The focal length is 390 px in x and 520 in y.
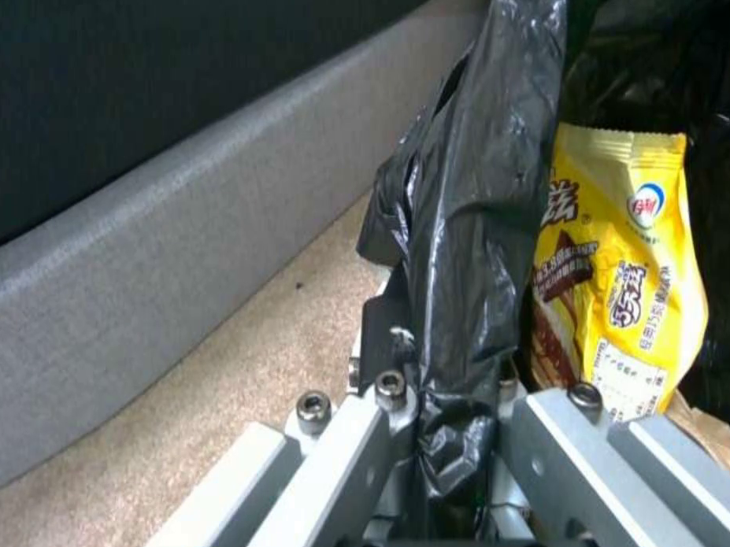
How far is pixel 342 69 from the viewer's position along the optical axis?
433 millimetres

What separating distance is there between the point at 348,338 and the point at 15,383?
31.8 cm

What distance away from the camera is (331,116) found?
1.486ft

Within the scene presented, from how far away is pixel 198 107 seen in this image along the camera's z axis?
1.159 feet

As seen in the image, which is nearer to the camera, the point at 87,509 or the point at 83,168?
the point at 83,168

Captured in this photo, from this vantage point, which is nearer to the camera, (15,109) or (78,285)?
(15,109)

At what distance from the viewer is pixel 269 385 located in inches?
17.14

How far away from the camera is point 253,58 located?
1.205ft

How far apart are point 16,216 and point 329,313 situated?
299mm

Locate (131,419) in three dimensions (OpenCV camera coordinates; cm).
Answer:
(-26.4, 12.4, 42.9)

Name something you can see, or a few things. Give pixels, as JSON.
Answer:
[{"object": "crinkly black bag liner", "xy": [465, 253]}, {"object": "yellow snack wrapper", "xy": [614, 283]}]

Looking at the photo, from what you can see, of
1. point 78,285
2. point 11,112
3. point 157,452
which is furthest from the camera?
point 157,452

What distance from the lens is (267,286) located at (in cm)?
50.6

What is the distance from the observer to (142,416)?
1.413ft

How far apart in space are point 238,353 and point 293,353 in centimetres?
6.8

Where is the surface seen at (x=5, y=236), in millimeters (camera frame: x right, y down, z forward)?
(-282, -22, 299)

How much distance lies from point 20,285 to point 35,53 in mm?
136

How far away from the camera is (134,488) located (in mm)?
389
